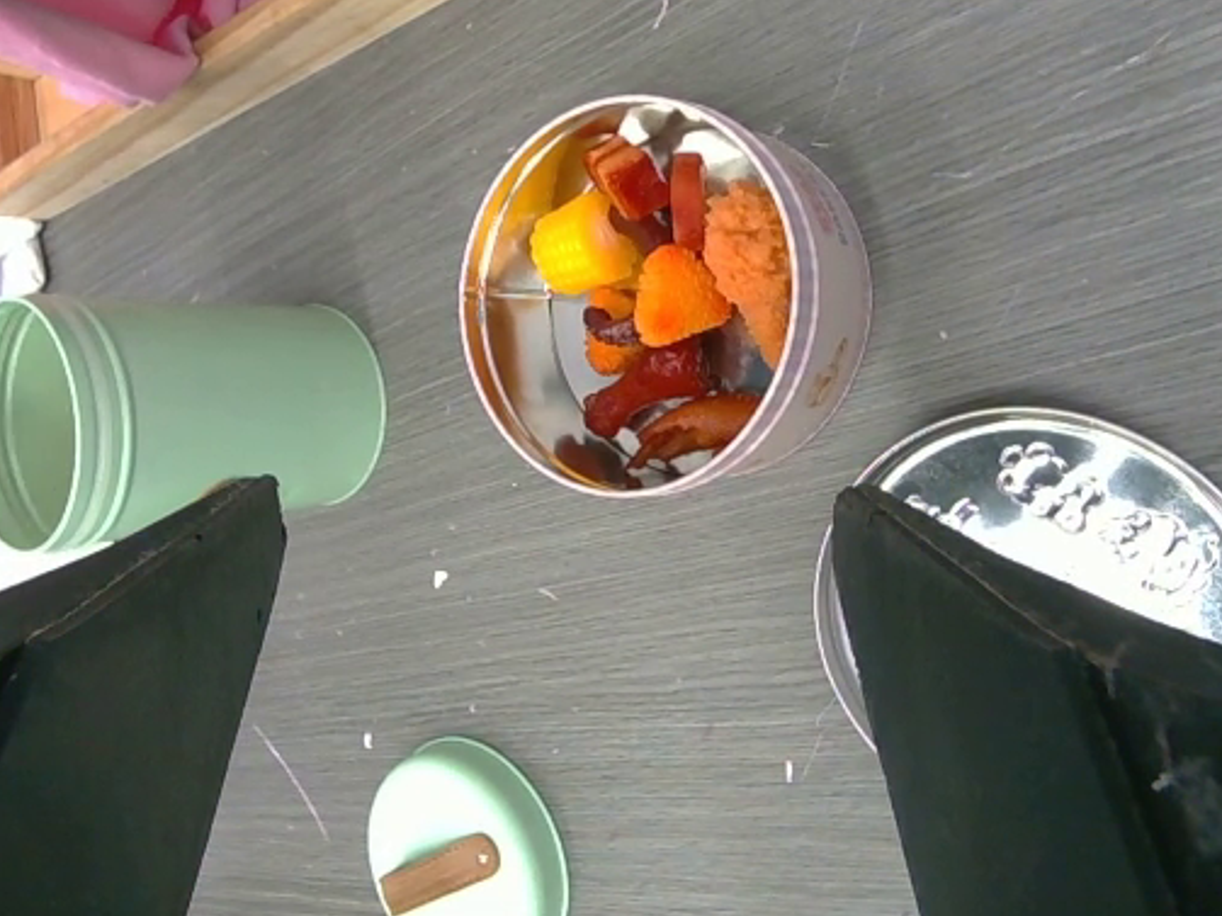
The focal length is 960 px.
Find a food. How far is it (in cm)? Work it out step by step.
Pixel: (681, 304)
Edge pixels: (660, 247), (690, 337)
Span in pixels = sqrt((690 - 660)^2 + (337 - 247)^2) = 95 px
Actual span ≈ 3.3 cm
Depth = focal length * actual span / span in pixels = 960 * 3.3 / 95 = 33.3 cm
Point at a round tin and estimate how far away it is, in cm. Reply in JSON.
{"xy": [1070, 496], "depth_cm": 29.9}
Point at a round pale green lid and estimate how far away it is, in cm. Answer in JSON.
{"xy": [453, 790], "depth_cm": 43.1}
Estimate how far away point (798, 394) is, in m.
0.302
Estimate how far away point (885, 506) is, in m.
0.130
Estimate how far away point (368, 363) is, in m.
0.477
